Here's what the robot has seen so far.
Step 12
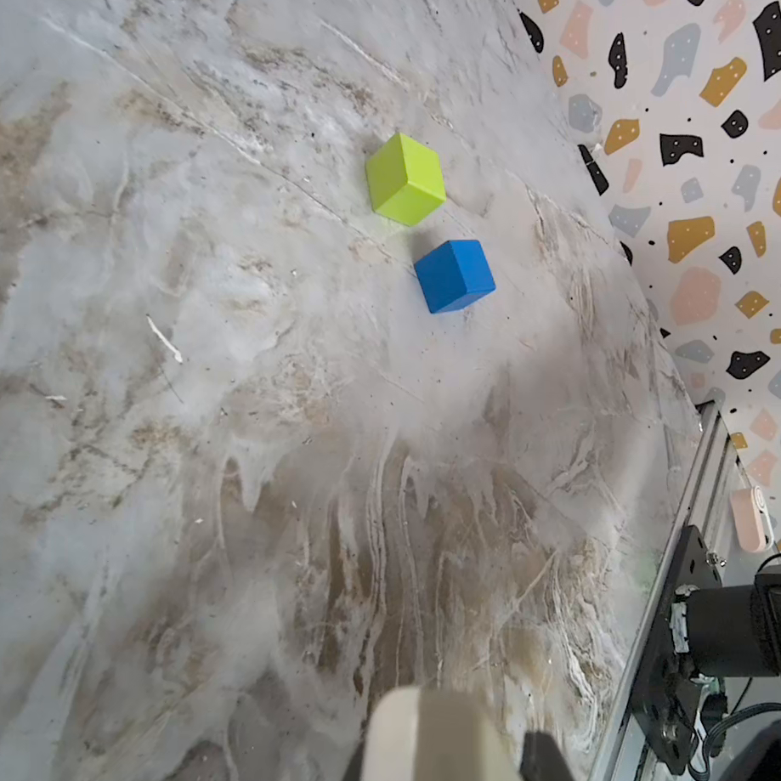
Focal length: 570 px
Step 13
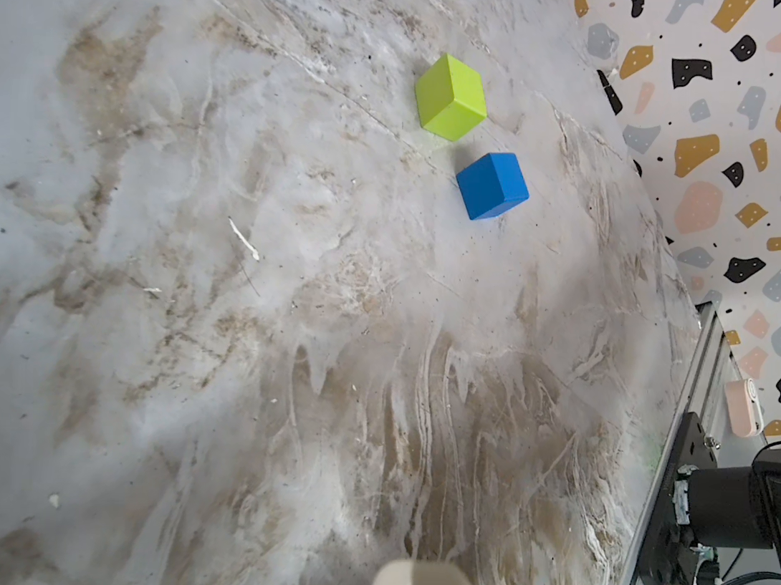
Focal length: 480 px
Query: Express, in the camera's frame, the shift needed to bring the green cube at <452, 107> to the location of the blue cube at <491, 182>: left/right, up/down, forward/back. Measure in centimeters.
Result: right 2.4, down 3.7 and forward 1.3
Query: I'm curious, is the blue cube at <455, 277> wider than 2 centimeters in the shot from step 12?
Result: Yes.
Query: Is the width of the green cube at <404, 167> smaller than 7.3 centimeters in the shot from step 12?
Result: Yes.
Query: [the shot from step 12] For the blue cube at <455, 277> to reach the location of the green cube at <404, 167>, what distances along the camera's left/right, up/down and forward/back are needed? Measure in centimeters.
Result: left 2.7, up 5.0 and back 1.6
